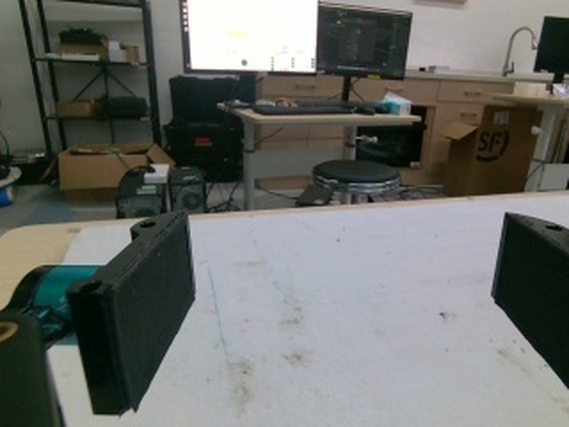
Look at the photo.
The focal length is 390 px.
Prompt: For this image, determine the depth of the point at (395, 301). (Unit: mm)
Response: 314 millimetres

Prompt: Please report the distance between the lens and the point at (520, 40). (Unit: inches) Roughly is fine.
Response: 129 inches

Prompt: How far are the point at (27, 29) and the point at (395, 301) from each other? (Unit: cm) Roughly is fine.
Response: 295 centimetres

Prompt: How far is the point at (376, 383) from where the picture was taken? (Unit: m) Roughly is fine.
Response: 0.23 metres

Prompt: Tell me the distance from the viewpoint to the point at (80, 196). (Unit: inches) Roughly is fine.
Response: 97 inches

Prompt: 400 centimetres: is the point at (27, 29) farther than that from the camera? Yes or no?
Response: no

